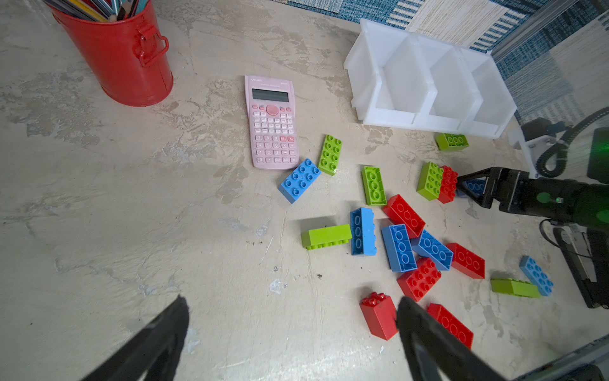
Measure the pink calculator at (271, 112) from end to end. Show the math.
True size ~ 15.2 cm
Opposite edges: (268, 77), (276, 169)
Size in the image = sqrt((276 - 268)**2 + (169 - 77)**2) = 92 px
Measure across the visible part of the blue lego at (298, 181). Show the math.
True size ~ 6.7 cm
Opposite edges: (284, 196), (315, 165)
Size in the image = sqrt((315 - 284)**2 + (196 - 165)**2) = 44 px
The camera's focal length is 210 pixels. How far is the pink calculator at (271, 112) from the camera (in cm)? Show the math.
Depth = focal length * true size / size in the image = 210 * 15.2 / 92 = 34.7 cm
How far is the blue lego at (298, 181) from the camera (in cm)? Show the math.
Depth = focal length * true size / size in the image = 210 * 6.7 / 44 = 32.0 cm
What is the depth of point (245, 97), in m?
0.359
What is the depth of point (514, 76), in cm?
65.7
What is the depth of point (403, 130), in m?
0.446
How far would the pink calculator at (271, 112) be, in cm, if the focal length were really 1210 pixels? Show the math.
Depth = focal length * true size / size in the image = 1210 * 15.2 / 92 = 199.9 cm
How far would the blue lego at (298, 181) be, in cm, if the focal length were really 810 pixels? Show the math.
Depth = focal length * true size / size in the image = 810 * 6.7 / 44 = 123.3 cm
